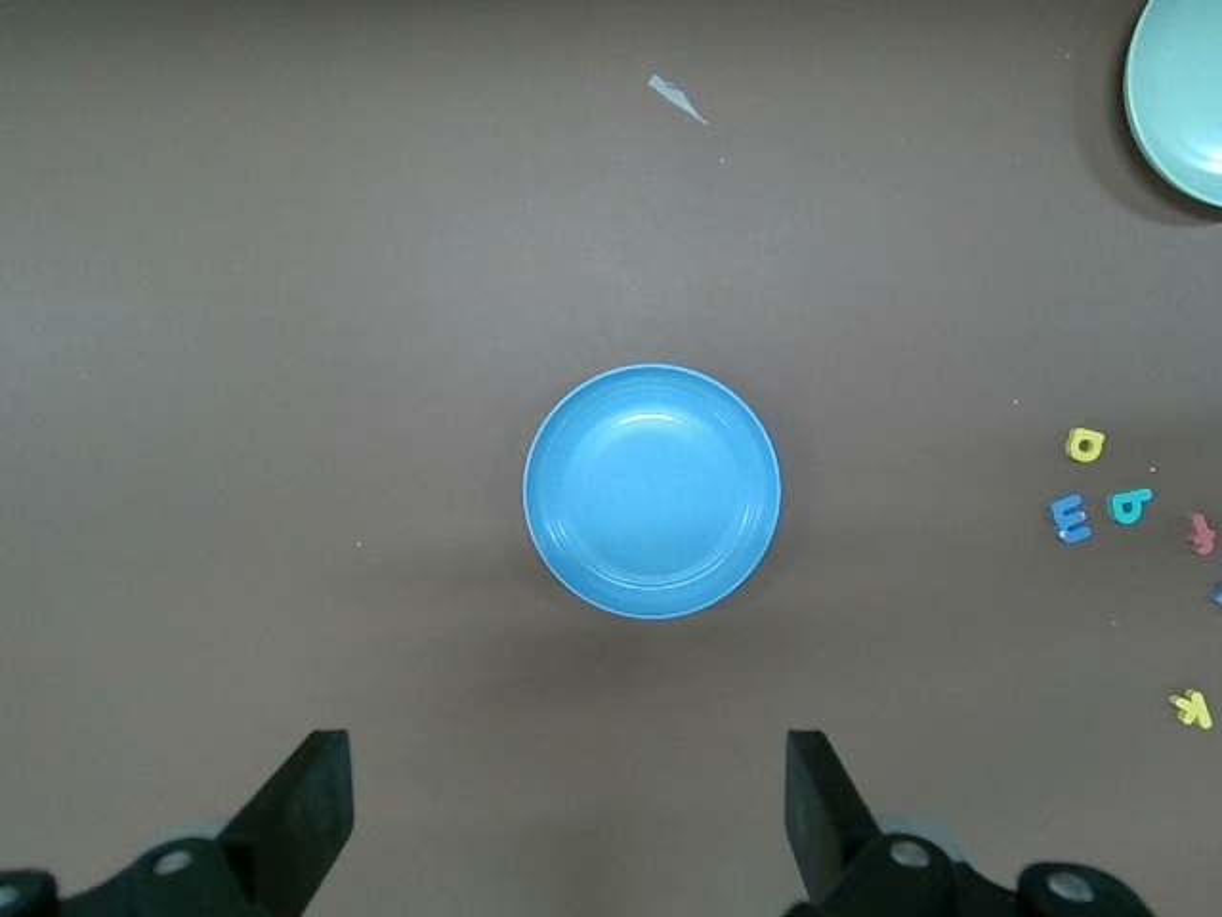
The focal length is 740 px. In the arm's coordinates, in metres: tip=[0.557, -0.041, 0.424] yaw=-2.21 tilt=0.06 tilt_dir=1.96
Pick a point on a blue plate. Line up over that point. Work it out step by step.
Blue plate: pixel (652, 482)
Going straight down, the gripper lands at: (620, 472)
Error right in the picture ~ 0.025 m
Error up in the picture ~ -0.009 m
Picture right, in the arm's axes = (cos(yaw), sin(yaw)) = (cos(-2.21), sin(-2.21)) = (-0.597, -0.803)
Picture up, in the arm's axes = (-sin(yaw), cos(yaw)) = (0.803, -0.597)
Move = error right * picture right + error up * picture up = 0.025 * (-0.597, -0.803) + (-0.009) * (0.803, -0.597) = (-0.022, -0.015) m
New position = tip + move = (0.557, -0.041) + (-0.022, -0.015) = (0.535, -0.056) m
Distance to move = sqrt((-0.022)**2 + (-0.015)**2) = 0.027 m
Already lined up (within 0.02 m)? 0.027 >= 0.02, so no
